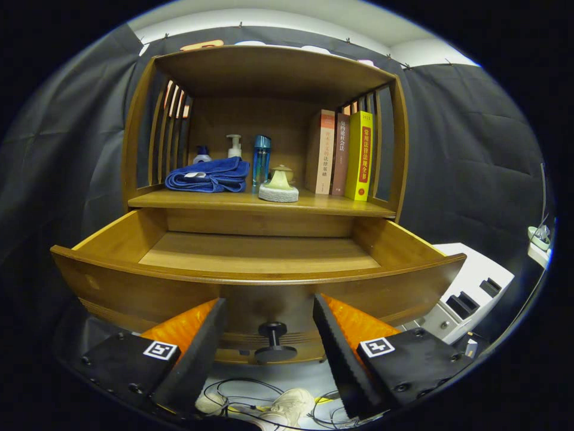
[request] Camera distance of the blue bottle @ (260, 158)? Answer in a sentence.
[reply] Along the camera's viewing axis, the blue bottle @ (260, 158) is 0.606 m out.
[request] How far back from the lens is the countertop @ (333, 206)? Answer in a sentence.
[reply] From the viewpoint of this photo, the countertop @ (333, 206) is 0.375 m away.
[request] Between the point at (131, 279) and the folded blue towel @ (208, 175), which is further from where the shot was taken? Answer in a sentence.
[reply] Checking the folded blue towel @ (208, 175) against the point at (131, 279), the farther from the camera turns out to be the folded blue towel @ (208, 175).
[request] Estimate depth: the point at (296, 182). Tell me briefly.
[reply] The point at (296, 182) is at a depth of 0.693 m.
